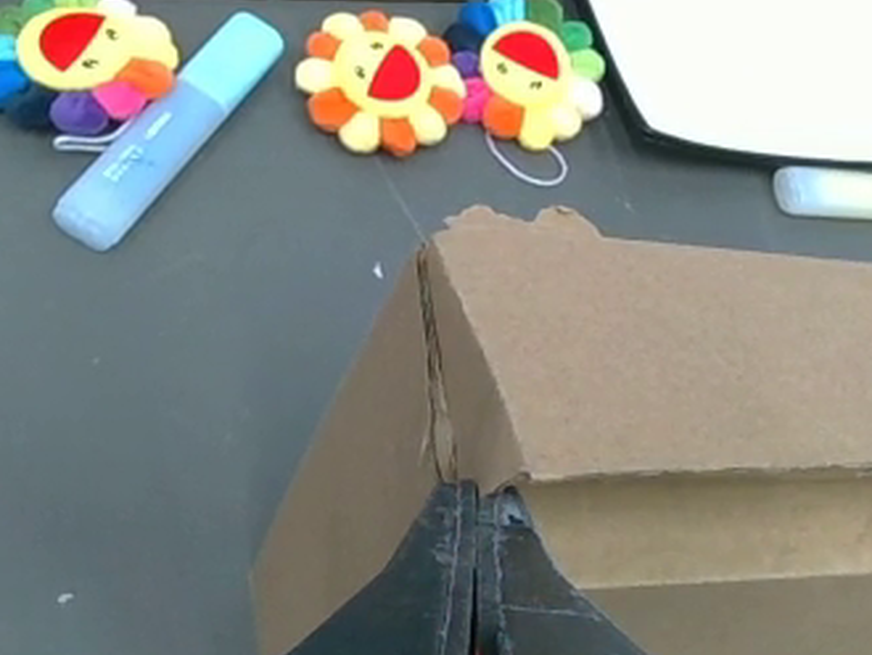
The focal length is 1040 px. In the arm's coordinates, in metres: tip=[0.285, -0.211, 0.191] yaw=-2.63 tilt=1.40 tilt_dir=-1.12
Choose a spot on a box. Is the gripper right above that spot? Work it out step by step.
Box: pixel (754, 471)
Spot straight below the gripper: (477, 512)
Offset right in the picture ≈ 0.035 m
Offset up in the picture ≈ 0.005 m
Picture right, in the arm's axes = (cos(yaw), sin(yaw)) = (cos(-2.63), sin(-2.63)) = (-0.872, -0.490)
Picture up, in the arm's axes = (-sin(yaw), cos(yaw)) = (0.490, -0.872)
Move = offset right × picture right + offset up × picture up = 0.035 × (-0.872, -0.490) + 0.005 × (0.490, -0.872) = (-0.028, -0.022) m
New position = tip + move = (0.285, -0.211) + (-0.028, -0.022) = (0.257, -0.233) m
Distance to move = √((-0.028)² + (-0.022)²) = 0.036 m
Lined up (within 0.02 m)? 0.036 ≥ 0.02, so no
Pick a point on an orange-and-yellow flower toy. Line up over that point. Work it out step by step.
Orange-and-yellow flower toy: pixel (379, 75)
Spot straight below the gripper: (477, 512)
Offset right in the picture ≈ 0.013 m (measured parallel to the ground, though from here the point appears left of the landing spot)
Offset up in the picture ≈ 0.247 m
Picture right, in the arm's axes = (cos(yaw), sin(yaw)) = (cos(-2.63), sin(-2.63)) = (-0.872, -0.490)
Picture up, in the arm's axes = (-sin(yaw), cos(yaw)) = (0.490, -0.872)
Move = offset right × picture right + offset up × picture up = 0.013 × (-0.872, -0.490) + 0.247 × (0.490, -0.872) = (0.110, -0.222) m
New position = tip + move = (0.285, -0.211) + (0.110, -0.222) = (0.395, -0.433) m
Distance to move = √(0.110² + (-0.222)²) = 0.248 m
Lined up before the move (within 0.02 m)? 0.248 ≥ 0.02, so no
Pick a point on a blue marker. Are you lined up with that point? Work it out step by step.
Blue marker: pixel (173, 128)
Spot straight below the gripper: (477, 512)
Offset right in the picture ≈ -0.059 m
Offset up in the picture ≈ 0.202 m
Picture right, in the arm's axes = (cos(yaw), sin(yaw)) = (cos(-2.63), sin(-2.63)) = (-0.872, -0.490)
Picture up, in the arm's axes = (-sin(yaw), cos(yaw)) = (0.490, -0.872)
Move = offset right × picture right + offset up × picture up = -0.059 × (-0.872, -0.490) + 0.202 × (0.490, -0.872) = (0.150, -0.147) m
New position = tip + move = (0.285, -0.211) + (0.150, -0.147) = (0.435, -0.358) m
Distance to move = √(0.150² + (-0.147)²) = 0.210 m
Lined up (within 0.02 m)? 0.210 ≥ 0.02, so no
